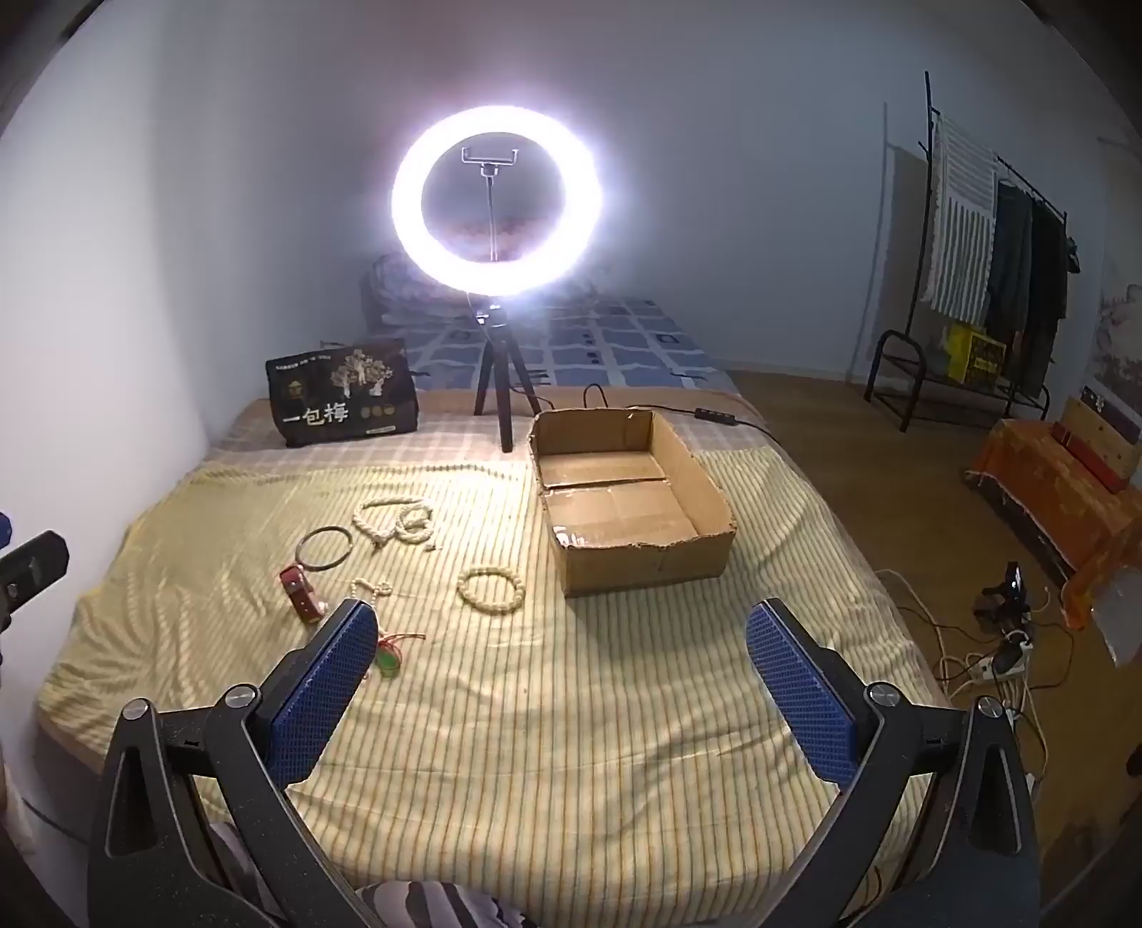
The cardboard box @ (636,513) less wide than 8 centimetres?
no

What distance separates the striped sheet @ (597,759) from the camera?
26.2 centimetres

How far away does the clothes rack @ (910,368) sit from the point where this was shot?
144.4 centimetres

